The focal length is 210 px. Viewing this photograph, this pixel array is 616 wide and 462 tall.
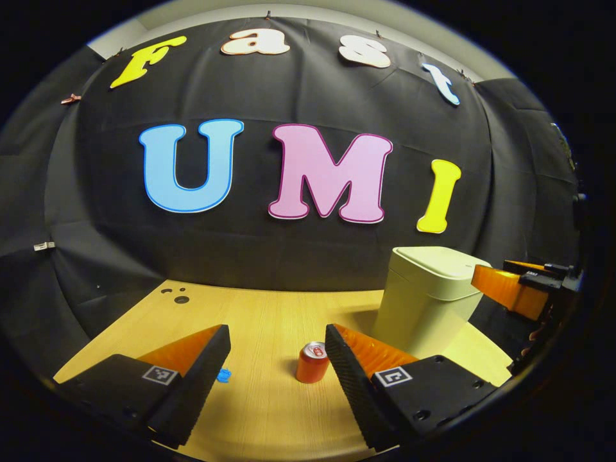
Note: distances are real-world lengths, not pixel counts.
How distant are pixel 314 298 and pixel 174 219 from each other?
1.874 ft

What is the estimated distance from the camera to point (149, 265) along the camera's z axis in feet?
1.90

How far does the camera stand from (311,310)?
2.046ft

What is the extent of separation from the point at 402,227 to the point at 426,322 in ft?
1.37

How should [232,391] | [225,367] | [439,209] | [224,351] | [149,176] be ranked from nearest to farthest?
[224,351] < [232,391] < [225,367] < [149,176] < [439,209]

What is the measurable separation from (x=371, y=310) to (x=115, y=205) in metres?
0.99

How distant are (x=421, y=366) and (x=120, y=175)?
0.83m

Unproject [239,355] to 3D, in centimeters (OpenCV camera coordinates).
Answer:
(-14.9, 33.2, 37.9)

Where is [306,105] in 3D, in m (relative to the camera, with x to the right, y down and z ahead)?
(0.013, -0.419, 0.503)

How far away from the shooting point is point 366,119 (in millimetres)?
531

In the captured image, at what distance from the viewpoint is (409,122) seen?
20.64 inches

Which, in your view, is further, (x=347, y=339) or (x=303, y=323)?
(x=303, y=323)

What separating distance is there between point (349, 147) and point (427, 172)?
0.960 feet

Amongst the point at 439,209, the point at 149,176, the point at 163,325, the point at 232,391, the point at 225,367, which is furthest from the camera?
the point at 439,209

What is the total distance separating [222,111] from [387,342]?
82.0cm

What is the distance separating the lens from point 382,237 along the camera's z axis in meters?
0.65

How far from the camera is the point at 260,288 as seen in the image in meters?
0.69

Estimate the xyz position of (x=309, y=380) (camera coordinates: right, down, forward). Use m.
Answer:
(0.019, 0.332, 0.306)

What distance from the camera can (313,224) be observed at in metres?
0.62

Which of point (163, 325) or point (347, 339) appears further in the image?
point (163, 325)

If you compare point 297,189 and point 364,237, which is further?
point 364,237

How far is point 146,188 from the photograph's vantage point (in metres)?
0.48

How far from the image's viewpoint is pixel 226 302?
0.60m
